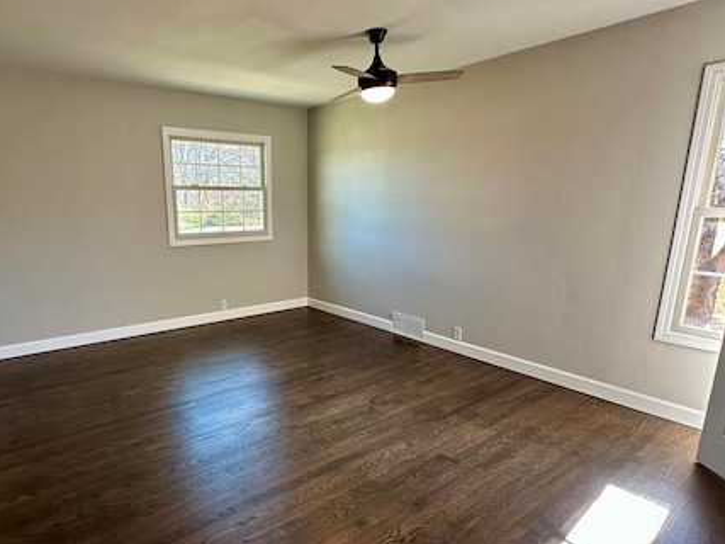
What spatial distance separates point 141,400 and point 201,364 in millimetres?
796

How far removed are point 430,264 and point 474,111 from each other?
4.66 feet

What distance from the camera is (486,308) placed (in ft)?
13.8

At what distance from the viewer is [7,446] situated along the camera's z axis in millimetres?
2365

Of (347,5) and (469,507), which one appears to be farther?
(347,5)

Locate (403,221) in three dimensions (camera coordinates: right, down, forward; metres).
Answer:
(0.38, -0.50, 4.81)

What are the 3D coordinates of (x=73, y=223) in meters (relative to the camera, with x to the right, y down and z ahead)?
(-2.84, -0.47, 4.00)

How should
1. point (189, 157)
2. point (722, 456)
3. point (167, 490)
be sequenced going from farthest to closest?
point (189, 157), point (722, 456), point (167, 490)

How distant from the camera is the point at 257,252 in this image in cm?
554

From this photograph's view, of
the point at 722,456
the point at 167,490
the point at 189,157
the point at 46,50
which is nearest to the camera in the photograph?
the point at 167,490

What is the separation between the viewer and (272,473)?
7.62 ft

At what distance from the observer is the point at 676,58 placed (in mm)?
3141

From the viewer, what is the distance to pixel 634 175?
3.35 m

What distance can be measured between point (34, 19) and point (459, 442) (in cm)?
375

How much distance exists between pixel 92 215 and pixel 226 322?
6.31ft

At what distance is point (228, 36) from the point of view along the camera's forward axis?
312 cm

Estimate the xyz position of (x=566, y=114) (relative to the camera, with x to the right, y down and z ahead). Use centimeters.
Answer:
(144, -113, 362)

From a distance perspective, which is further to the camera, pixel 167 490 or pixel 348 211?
pixel 348 211

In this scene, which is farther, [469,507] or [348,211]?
[348,211]

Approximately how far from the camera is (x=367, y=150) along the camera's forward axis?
5.08m

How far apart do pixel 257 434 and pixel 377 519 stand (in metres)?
1.00

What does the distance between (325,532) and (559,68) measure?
3.50 metres

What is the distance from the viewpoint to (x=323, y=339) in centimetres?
473
